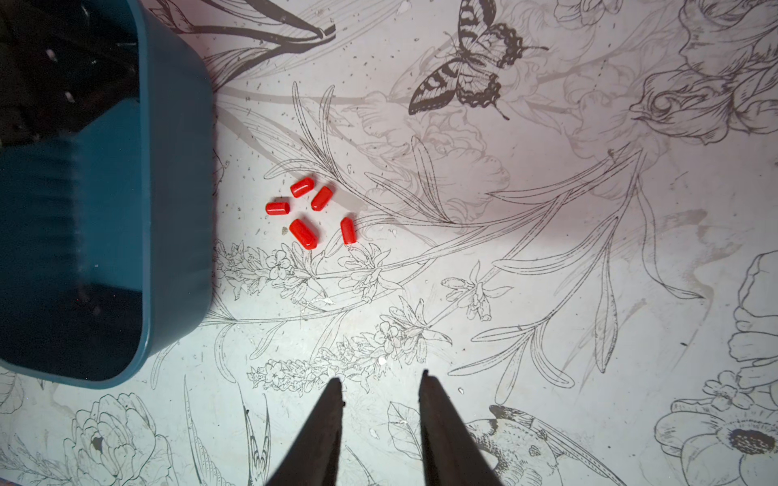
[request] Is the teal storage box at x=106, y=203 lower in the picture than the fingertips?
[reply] no
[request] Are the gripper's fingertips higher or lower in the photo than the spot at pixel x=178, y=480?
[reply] higher
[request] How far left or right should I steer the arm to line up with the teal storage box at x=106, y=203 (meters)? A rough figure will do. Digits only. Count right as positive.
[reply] -0.25
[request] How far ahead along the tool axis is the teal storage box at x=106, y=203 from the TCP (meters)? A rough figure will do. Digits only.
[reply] 0.17
